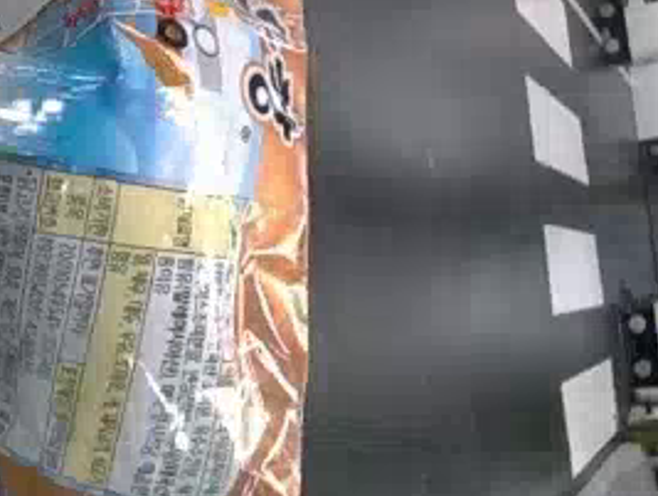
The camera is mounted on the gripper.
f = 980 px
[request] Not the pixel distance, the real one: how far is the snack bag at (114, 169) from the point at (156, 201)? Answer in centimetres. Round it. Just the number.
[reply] 1
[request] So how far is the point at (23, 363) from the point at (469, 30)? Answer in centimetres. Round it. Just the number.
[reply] 457
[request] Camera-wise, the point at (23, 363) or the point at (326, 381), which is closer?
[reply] point at (23, 363)
